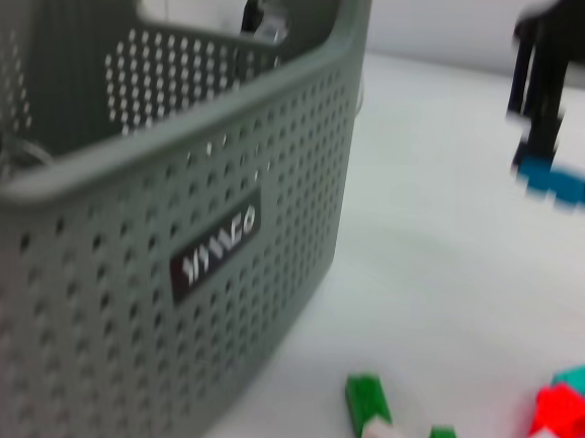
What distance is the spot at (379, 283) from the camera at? About 38.8 cm.
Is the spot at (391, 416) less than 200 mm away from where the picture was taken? No.
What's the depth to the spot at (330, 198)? About 33.3 cm.
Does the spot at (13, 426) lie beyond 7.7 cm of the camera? Yes.
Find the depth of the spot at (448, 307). About 37.1 cm.
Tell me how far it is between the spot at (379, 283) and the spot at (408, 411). About 10.6 cm.
